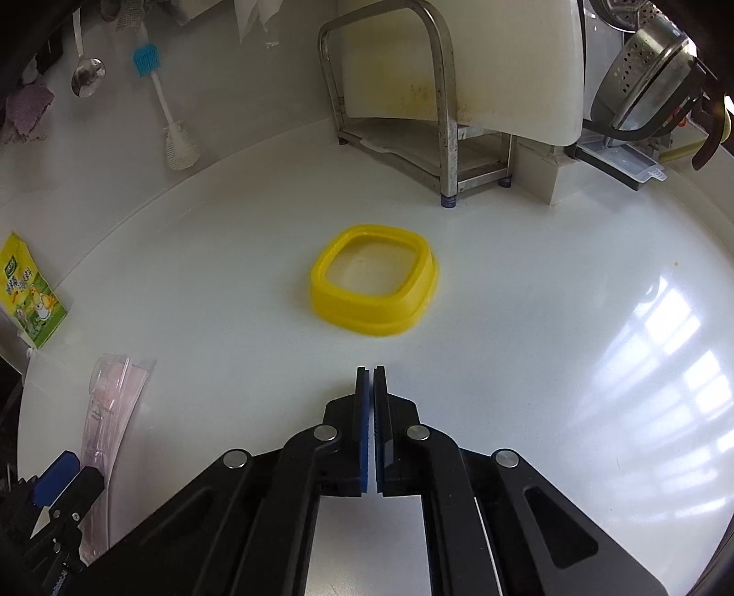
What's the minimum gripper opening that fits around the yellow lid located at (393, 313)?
Somewhere near 7.1 centimetres.
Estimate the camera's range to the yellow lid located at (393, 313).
14.2 centimetres or so.
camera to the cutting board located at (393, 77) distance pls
Estimated at 17.2 centimetres.
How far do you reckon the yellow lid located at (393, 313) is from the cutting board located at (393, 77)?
About 19.6 centimetres apart.
